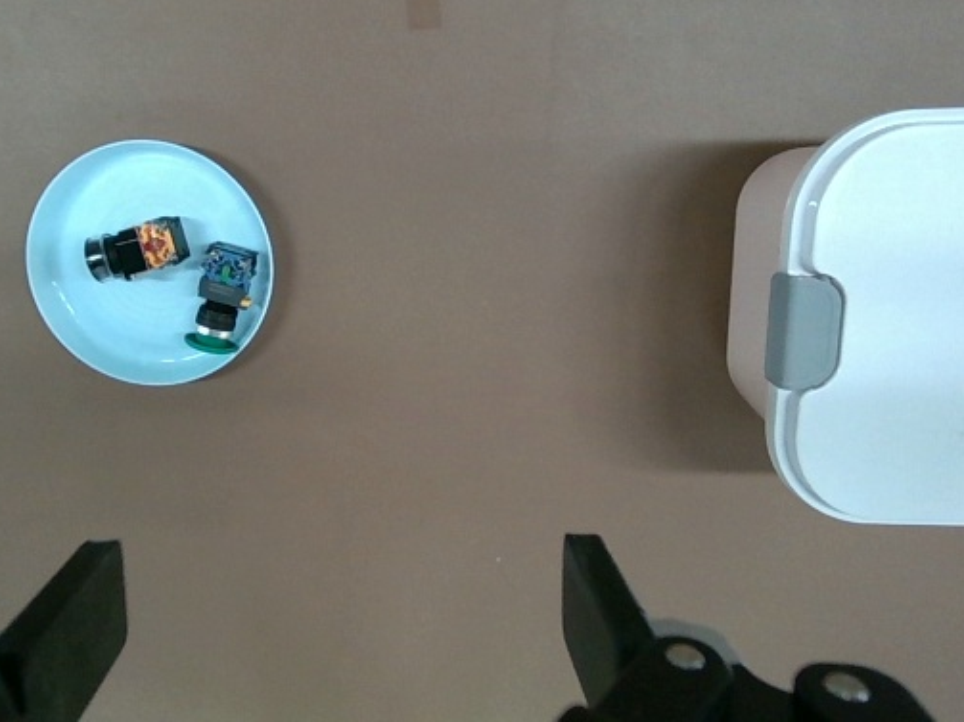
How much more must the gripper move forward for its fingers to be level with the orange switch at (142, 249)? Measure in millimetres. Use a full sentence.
Measured along the approach axis, the fingertips are short of the orange switch at (142, 249) by 372 mm.
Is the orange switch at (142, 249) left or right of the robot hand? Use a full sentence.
Relative to the gripper, the orange switch at (142, 249) is on the left.
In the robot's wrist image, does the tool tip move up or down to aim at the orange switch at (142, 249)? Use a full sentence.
Seen from the hand camera, aiming at the orange switch at (142, 249) calls for a shift up.
